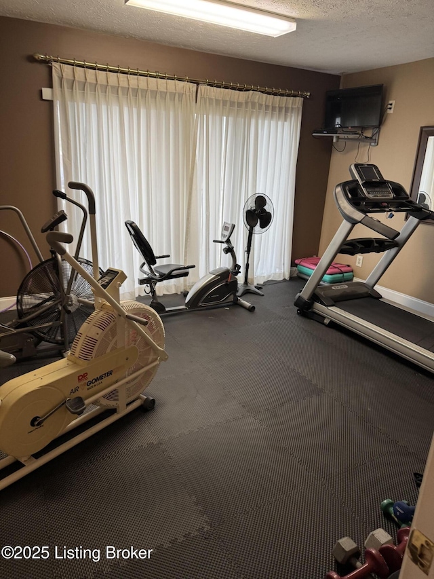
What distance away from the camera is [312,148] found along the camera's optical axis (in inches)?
199

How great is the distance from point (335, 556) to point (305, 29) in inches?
141

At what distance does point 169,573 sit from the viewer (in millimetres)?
1534

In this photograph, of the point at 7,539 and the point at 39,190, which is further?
the point at 39,190

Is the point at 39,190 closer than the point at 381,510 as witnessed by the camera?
No

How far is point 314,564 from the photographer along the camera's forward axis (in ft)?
5.20

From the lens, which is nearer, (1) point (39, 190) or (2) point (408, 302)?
(1) point (39, 190)

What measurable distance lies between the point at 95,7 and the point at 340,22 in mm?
1831

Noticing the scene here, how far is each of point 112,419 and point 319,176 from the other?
4.17 meters

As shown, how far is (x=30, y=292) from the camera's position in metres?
2.90

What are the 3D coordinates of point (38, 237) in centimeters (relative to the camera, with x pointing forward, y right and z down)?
(378, -170, -49)

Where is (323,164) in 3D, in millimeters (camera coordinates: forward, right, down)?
(5199, 1404, -1640)

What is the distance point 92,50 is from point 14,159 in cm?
121

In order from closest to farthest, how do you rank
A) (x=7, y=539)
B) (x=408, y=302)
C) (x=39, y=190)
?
(x=7, y=539) < (x=39, y=190) < (x=408, y=302)

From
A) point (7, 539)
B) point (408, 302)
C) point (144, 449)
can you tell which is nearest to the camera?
point (7, 539)

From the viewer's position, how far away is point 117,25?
10.9 feet

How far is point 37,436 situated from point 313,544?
134 centimetres

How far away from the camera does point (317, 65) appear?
14.7 ft

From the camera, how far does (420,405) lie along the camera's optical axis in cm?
267

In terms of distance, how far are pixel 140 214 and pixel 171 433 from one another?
2.52 m

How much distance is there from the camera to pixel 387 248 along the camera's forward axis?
12.9ft

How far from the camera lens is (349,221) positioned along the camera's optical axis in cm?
353

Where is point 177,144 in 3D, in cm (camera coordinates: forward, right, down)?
(414, -41, -152)
